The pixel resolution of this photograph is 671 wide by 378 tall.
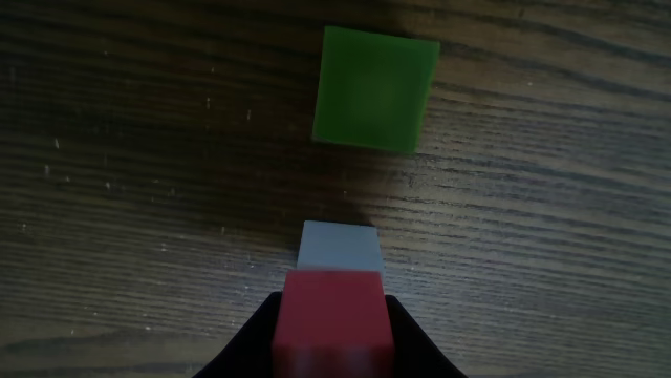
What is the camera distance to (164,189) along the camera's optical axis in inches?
4.63

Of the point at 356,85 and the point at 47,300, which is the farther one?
the point at 47,300

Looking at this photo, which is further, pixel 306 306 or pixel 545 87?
pixel 545 87

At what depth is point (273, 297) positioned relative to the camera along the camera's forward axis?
0.304 ft

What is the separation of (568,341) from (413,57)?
14.1 centimetres

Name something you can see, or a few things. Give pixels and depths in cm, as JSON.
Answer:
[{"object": "red cube", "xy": [330, 326], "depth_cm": 7.4}, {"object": "green cube", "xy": [374, 86], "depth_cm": 7.7}, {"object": "grey cube", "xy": [341, 245], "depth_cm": 10.8}]

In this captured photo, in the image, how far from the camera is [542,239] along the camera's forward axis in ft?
0.404

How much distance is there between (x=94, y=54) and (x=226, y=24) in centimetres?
4.2

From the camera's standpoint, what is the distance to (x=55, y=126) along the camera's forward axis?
0.110 metres

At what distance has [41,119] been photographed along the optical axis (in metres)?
0.109

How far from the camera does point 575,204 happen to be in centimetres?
11.8

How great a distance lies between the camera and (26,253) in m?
0.128

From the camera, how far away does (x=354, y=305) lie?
0.264ft

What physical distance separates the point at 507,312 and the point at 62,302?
0.181m

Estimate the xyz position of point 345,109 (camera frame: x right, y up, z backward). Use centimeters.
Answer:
(0.4, 1.9, -7.9)

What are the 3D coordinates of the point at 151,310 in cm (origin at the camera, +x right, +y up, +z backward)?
(-7.2, -4.9, -13.8)

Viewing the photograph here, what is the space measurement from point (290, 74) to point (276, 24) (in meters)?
0.014

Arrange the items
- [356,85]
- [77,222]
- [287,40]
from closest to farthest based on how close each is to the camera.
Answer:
[356,85] < [287,40] < [77,222]
